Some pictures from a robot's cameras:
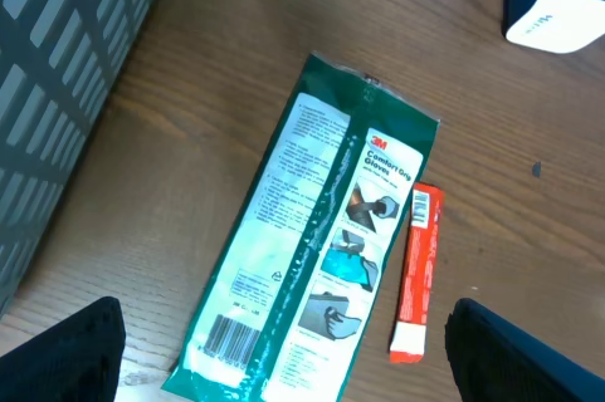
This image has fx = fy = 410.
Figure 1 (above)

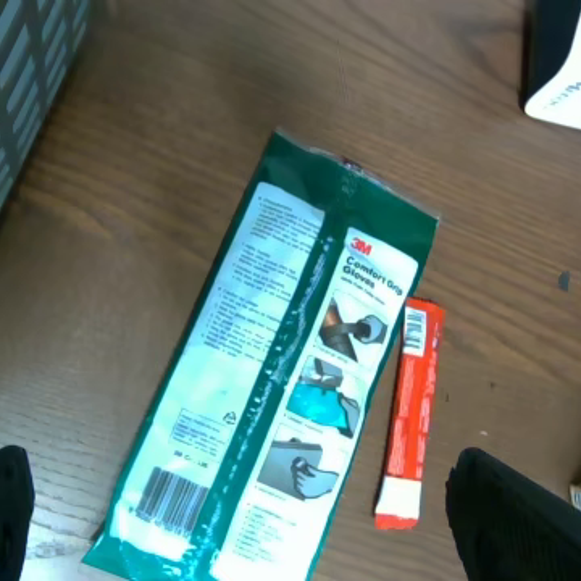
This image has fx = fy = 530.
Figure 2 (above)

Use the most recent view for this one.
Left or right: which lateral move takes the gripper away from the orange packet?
left
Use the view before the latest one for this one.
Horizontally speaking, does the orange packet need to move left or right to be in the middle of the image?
left
